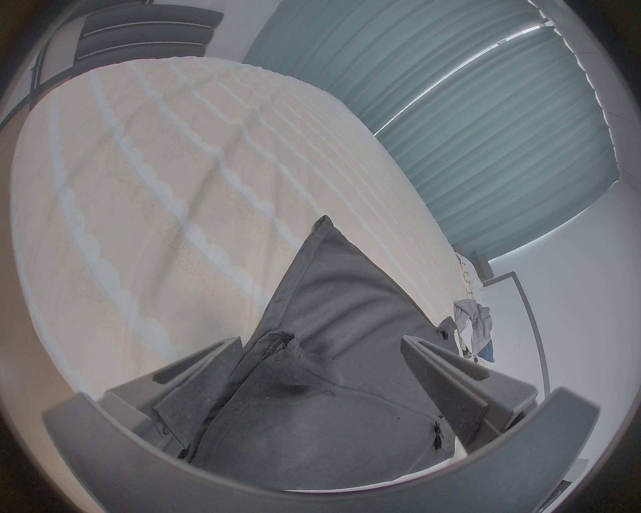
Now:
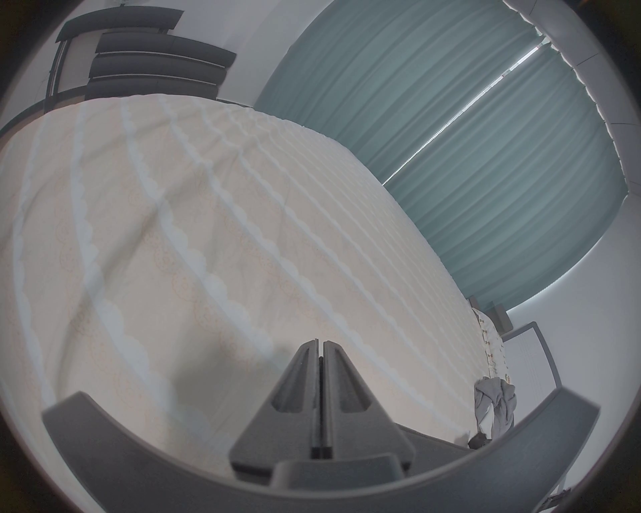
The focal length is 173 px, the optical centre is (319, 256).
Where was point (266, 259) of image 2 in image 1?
[303, 164]
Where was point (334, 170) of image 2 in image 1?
[333, 119]
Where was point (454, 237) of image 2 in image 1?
[440, 187]
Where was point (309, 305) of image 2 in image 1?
[330, 192]
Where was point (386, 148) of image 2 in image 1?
[377, 101]
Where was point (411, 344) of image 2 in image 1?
[395, 239]
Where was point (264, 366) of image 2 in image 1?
[312, 212]
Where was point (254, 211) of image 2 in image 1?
[290, 139]
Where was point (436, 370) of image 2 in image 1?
[417, 267]
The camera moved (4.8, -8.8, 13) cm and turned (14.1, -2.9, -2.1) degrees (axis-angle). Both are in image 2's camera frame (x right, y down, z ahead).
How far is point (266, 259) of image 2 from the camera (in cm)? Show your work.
Same point in image 1: (303, 164)
Lens distortion: too large to triangulate
Depth ≈ 17.6 cm
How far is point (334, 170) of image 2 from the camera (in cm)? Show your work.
Same point in image 1: (333, 119)
Lens distortion: too large to triangulate
Depth ≈ 50.2 cm
